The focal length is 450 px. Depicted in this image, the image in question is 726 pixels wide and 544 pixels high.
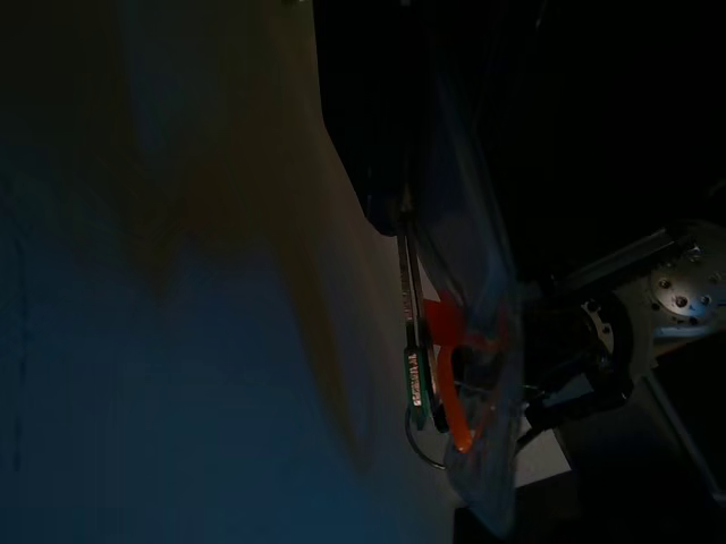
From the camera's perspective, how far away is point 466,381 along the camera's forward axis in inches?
3.34

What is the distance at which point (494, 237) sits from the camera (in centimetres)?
6.2

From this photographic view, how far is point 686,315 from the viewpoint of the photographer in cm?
21.2

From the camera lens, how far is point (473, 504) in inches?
3.69

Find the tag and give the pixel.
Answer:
(446, 322)

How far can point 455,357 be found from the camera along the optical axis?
88 mm
